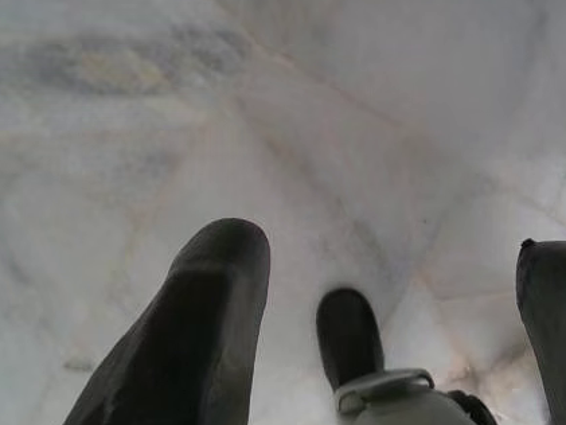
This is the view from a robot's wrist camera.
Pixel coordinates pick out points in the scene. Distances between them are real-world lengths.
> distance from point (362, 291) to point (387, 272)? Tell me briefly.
Around 3.8 centimeters, point to point.
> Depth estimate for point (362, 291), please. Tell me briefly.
About 64.7 centimeters.
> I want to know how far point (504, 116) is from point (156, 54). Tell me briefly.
It comes to 43.4 centimeters.
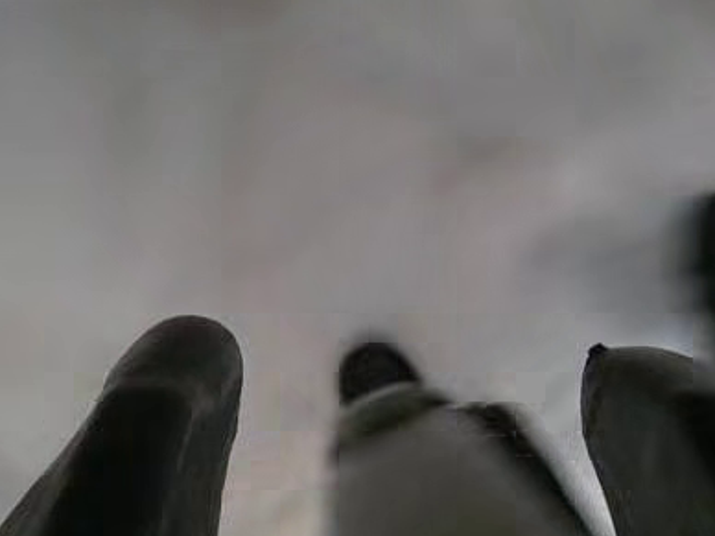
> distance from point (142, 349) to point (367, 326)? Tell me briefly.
Around 52.0 centimeters, point to point.
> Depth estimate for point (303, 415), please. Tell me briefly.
About 61.1 centimeters.
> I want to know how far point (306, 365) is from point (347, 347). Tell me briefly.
It comes to 3.7 centimeters.
